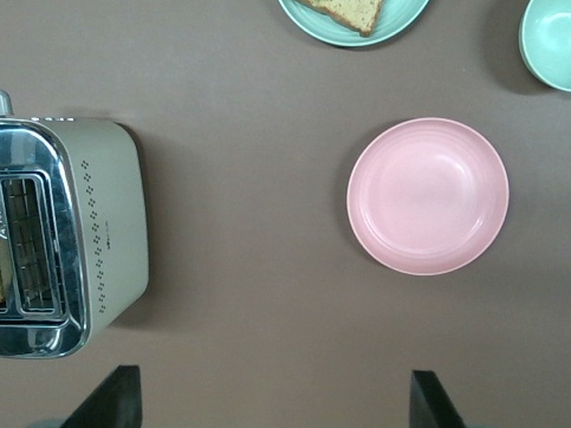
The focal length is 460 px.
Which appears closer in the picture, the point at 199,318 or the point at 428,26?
the point at 428,26

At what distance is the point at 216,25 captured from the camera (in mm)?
575

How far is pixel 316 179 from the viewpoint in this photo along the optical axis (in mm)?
597

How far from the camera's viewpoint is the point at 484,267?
1.940 ft

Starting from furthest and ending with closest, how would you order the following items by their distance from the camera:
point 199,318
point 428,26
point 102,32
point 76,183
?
point 199,318
point 102,32
point 428,26
point 76,183

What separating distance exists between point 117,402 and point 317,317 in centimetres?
51.4

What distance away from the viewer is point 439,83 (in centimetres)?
55.7

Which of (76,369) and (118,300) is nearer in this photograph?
(118,300)

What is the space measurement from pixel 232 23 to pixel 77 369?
543mm

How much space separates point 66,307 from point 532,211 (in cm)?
56.1

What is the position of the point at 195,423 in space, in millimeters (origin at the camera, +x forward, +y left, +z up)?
(687, 135, -316)

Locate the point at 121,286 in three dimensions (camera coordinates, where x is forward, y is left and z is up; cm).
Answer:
(55.2, 19.5, -8.7)

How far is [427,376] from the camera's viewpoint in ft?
0.459

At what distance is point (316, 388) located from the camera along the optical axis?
0.652m

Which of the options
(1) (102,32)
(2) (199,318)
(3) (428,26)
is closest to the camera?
(3) (428,26)

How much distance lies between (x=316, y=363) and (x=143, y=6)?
52.4 centimetres

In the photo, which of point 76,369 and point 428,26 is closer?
point 428,26

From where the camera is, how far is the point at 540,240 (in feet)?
1.888

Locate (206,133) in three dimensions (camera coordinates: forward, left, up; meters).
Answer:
(0.602, 0.102, 0.105)

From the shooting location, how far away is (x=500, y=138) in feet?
1.836

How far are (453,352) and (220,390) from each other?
1.108 ft

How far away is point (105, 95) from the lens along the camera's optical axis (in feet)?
1.994

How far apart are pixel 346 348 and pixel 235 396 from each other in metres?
0.181
